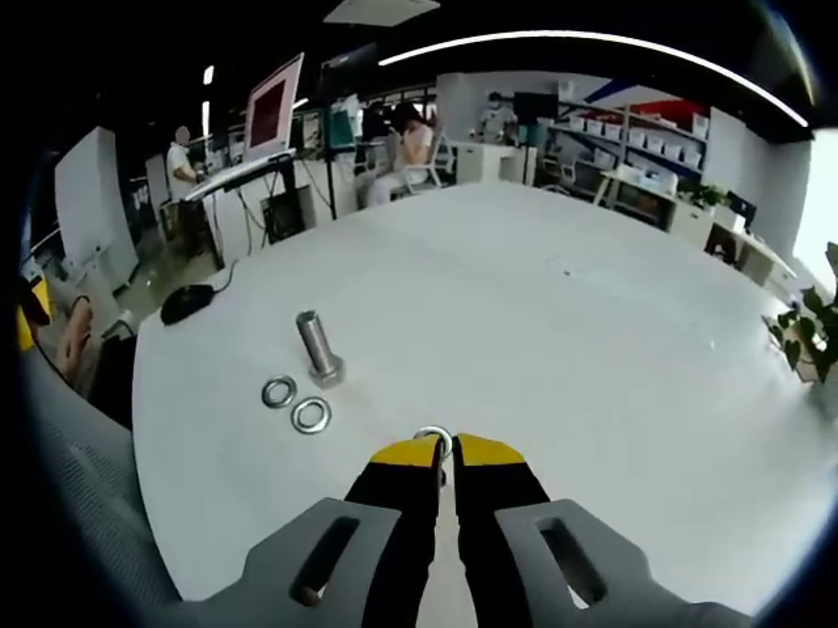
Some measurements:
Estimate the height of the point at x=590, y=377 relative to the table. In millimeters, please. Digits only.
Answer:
0
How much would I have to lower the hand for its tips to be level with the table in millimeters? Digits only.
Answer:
66
